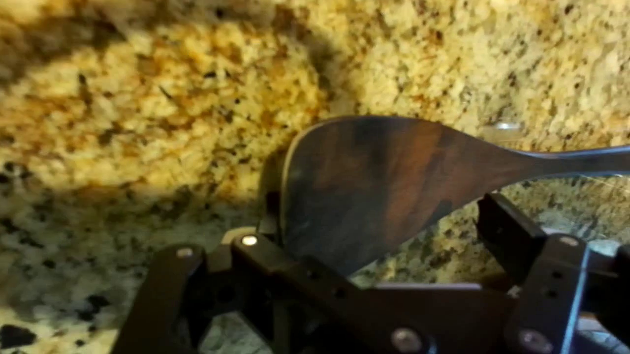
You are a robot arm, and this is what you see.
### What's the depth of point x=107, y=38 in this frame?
about 11.5 centimetres

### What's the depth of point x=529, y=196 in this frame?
about 21.7 centimetres

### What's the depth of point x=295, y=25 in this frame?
about 13.4 centimetres

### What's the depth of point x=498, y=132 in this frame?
about 18.9 centimetres

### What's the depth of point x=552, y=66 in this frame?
about 18.6 centimetres

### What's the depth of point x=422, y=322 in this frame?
about 8.3 centimetres

